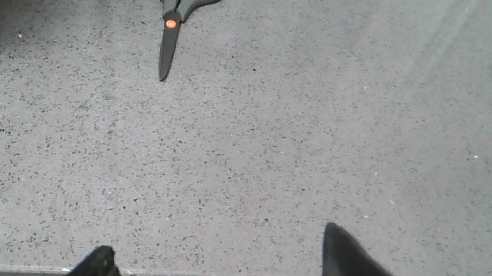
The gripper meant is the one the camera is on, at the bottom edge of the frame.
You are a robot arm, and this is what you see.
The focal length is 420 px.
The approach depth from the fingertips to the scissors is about 396 millimetres.
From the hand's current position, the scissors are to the left.
